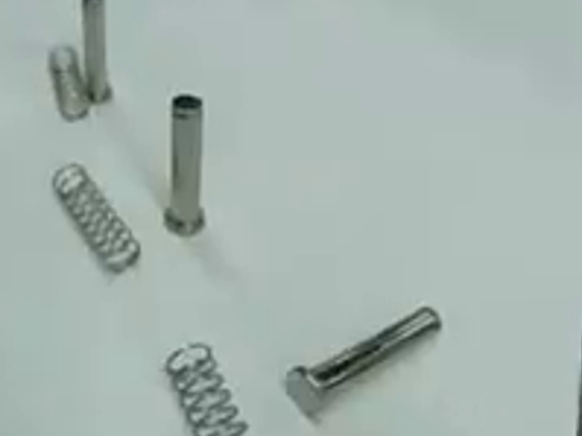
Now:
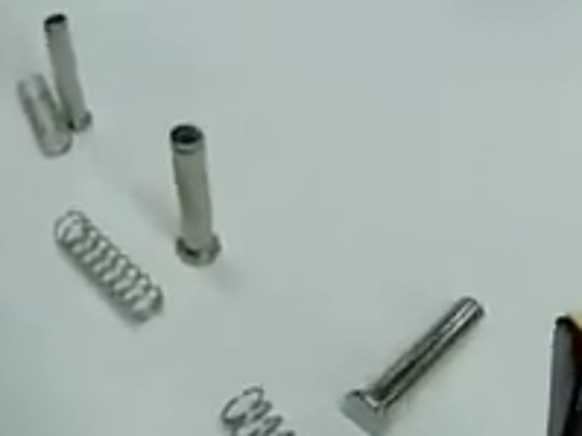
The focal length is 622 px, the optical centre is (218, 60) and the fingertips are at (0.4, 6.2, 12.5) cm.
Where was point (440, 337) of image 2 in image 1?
[392, 337]
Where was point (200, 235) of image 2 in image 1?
[187, 206]
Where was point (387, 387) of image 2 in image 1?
[331, 371]
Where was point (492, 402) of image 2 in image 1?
[432, 408]
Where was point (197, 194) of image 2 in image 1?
[189, 162]
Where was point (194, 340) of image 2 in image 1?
[163, 298]
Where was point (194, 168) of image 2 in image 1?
[189, 134]
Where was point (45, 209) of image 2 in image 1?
[51, 161]
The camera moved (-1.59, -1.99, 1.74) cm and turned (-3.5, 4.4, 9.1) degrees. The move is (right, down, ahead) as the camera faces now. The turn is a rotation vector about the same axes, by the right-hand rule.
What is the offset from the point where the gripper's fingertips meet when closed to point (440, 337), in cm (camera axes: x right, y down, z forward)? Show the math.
Match in image 1: (392, 337)
Lens distortion: too large to triangulate
Depth ≈ 18.2 cm
Right of the camera ≈ 7.4 cm
Down from the camera ≈ 9.2 cm
Offset = (right, down, depth) - fingertips = (7.4, 9.2, 18.2) - (0.4, 6.2, 12.5) = (7.0, 3.0, 5.7) cm
Would closing now pinch that exact spot? no
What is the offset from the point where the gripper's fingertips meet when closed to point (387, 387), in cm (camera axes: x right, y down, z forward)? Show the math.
Match in image 1: (331, 371)
Lens distortion: too large to triangulate
Depth ≈ 16.8 cm
Right of the camera ≈ 5.2 cm
Down from the camera ≈ 10.1 cm
Offset = (right, down, depth) - fingertips = (5.2, 10.1, 16.8) - (0.4, 6.2, 12.5) = (4.8, 3.9, 4.3) cm
Would closing now pinch that exact spot? no
